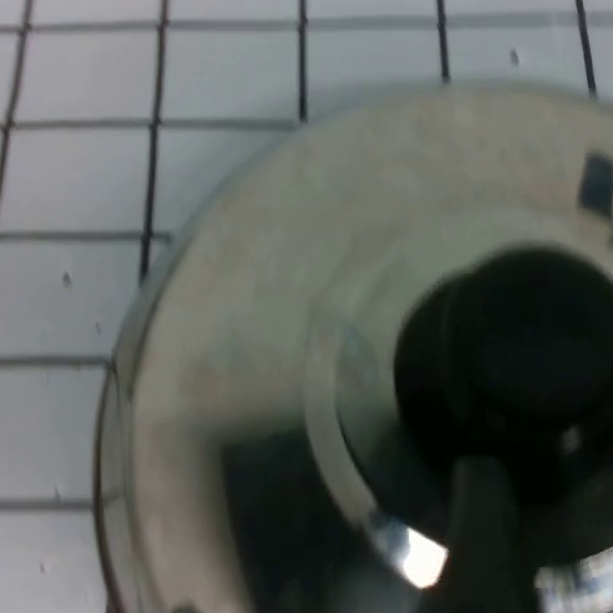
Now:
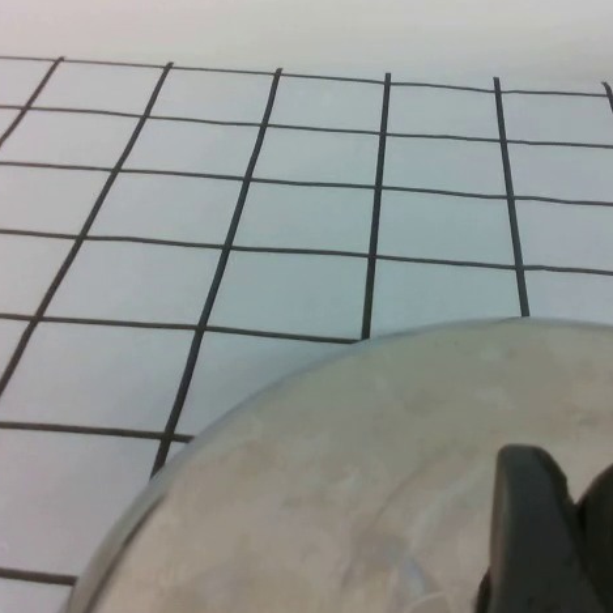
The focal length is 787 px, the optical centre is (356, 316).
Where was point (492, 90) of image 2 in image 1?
out of view
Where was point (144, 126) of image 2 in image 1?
out of view
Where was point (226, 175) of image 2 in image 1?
out of view
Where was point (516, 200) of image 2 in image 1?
out of view
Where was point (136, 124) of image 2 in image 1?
out of view
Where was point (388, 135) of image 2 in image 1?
out of view
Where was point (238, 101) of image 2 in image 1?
out of view
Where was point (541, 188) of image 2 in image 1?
out of view
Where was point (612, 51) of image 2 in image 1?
out of view
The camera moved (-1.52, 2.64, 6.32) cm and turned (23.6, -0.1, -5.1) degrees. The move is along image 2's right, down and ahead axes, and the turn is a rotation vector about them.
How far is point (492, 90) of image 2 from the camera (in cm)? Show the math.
In image 1: out of view, so can't triangulate
Depth ≈ 39.7 cm
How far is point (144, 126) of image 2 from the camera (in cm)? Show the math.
In image 1: out of view, so can't triangulate
Depth ≈ 35.5 cm
